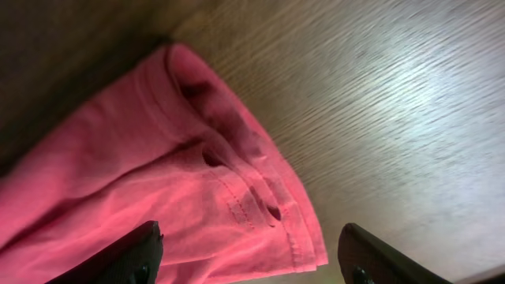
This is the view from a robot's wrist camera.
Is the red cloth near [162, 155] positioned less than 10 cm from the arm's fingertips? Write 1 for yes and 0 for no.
1

